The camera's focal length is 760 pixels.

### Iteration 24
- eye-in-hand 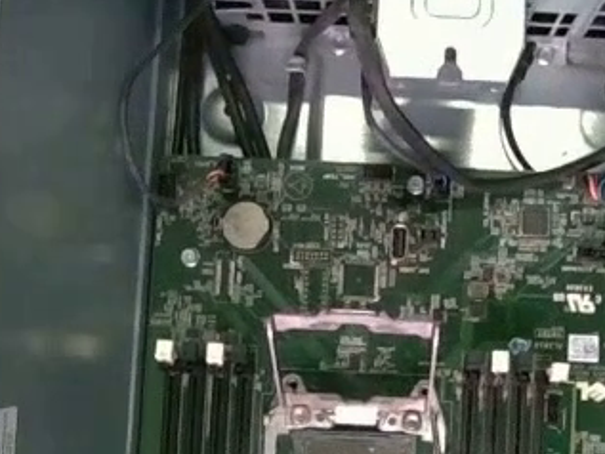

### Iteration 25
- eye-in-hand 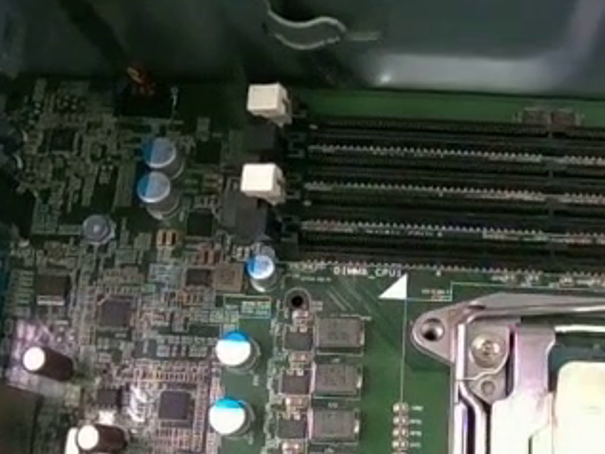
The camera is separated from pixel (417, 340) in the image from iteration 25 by 17.3 cm.
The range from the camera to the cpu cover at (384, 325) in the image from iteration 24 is 31.6 cm.
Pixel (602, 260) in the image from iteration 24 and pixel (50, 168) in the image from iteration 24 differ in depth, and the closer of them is pixel (50, 168) in the image from iteration 24.
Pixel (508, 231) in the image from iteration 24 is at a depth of 31.7 cm.
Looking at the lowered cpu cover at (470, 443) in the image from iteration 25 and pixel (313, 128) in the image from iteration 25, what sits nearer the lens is the lowered cpu cover at (470, 443) in the image from iteration 25.
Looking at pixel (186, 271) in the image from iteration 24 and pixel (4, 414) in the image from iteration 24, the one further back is pixel (186, 271) in the image from iteration 24.
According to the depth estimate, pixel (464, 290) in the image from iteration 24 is 31.5 cm from the camera.
